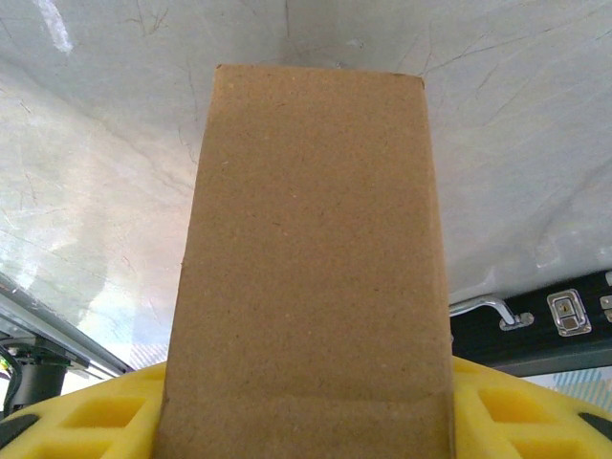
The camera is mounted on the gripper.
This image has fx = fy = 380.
How long is the metal latch located at (566, 312) from one end to the other?
a) 13.3 centimeters
b) 24.2 centimeters
c) 4.0 centimeters
d) 7.3 centimeters
=> c)
